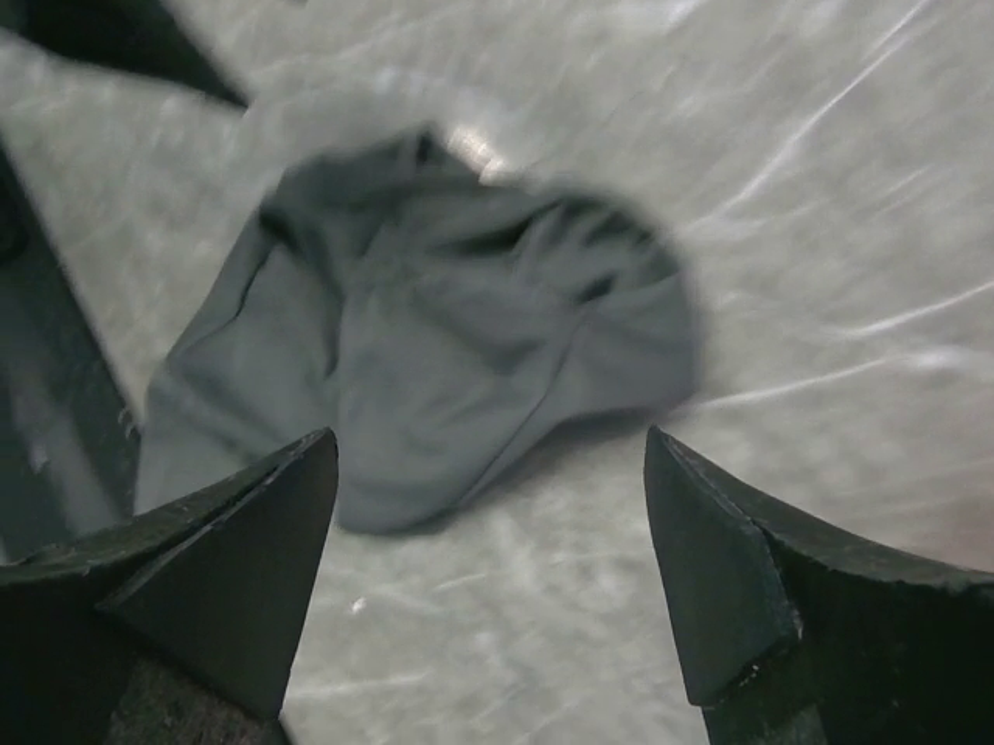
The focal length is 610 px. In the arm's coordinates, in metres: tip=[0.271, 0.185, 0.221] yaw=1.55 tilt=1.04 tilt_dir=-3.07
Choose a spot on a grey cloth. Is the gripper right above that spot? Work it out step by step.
Grey cloth: at (409, 306)
Where the gripper would land: (560, 456)
Error right in the image ≈ -0.081 m
Error up in the image ≈ 0.084 m
Image right, in the arm's axes = (cos(yaw), sin(yaw)) = (cos(1.55), sin(1.55)) = (0.021, 1.000)
Image up, in the arm's axes = (-sin(yaw), cos(yaw)) = (-1.000, 0.021)
Move = error right × image right + error up × image up = -0.081 × (0.021, 1.000) + 0.084 × (-1.000, 0.021) = (-0.086, -0.079) m
Goal = tip + move = (0.271, 0.185) + (-0.086, -0.079) = (0.185, 0.106) m
Length of the move = √((-0.086)² + (-0.079)²) = 0.117 m
Lined up (within 0.02 m)? 0.117 ≥ 0.02, so no
